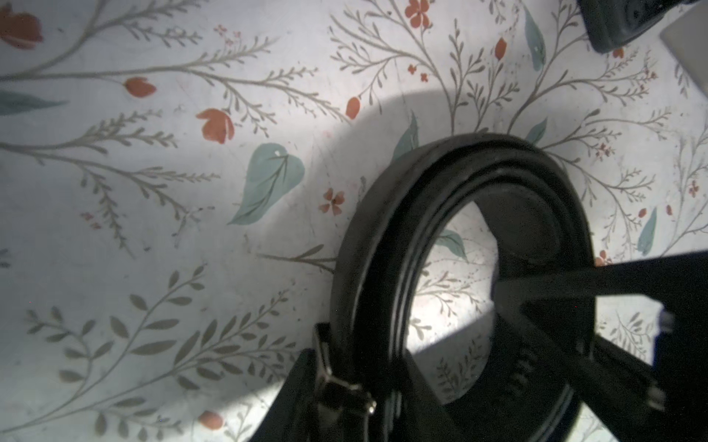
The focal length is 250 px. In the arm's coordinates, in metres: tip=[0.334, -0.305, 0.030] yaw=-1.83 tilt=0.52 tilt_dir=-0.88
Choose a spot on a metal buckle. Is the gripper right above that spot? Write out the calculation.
Metal buckle: pixel (340, 389)
Where the gripper would land: (354, 361)
Error right in the picture ≈ -0.010 m
Error up in the picture ≈ 0.002 m
Picture right, in the arm's axes = (cos(yaw), sin(yaw)) = (cos(-1.83), sin(-1.83)) = (-0.256, -0.967)
Picture up, in the arm's axes = (-sin(yaw), cos(yaw)) = (0.967, -0.256)
Move = error right · picture right + error up · picture up = -0.010 · (-0.256, -0.967) + 0.002 · (0.967, -0.256) = (0.004, 0.009) m
New position = tip + move = (0.334, -0.305) + (0.004, 0.009) = (0.338, -0.296) m
Distance to move = √(0.004² + 0.009²) = 0.010 m
Lined up (within 0.02 m)? 0.010 < 0.02, so yes
